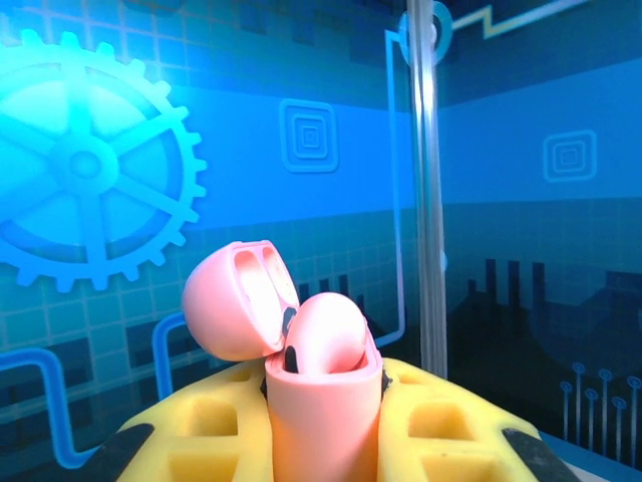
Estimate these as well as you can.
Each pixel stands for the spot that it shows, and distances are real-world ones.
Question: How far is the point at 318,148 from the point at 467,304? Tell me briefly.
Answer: Somewhere around 16.9 inches.

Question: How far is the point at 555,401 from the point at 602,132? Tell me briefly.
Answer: Somewhere around 17.7 inches.

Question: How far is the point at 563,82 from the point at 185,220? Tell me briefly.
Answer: Somewhere around 23.9 inches.

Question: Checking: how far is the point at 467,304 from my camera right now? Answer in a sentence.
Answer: The point at 467,304 sits about 30.7 inches away.

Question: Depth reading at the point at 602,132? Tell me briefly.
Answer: About 22.5 inches.

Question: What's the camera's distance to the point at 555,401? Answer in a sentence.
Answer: The depth is 26.4 inches.

